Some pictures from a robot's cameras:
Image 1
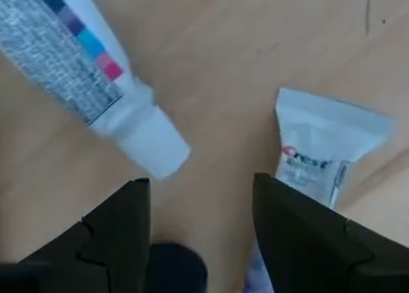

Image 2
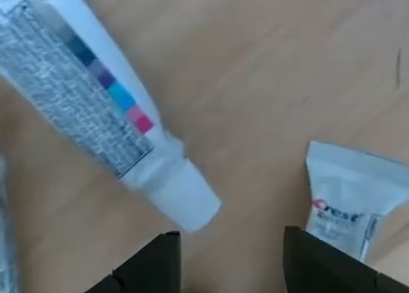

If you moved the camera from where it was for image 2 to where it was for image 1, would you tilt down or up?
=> down
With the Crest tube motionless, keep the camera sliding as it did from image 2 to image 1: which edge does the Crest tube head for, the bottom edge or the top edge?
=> the top edge
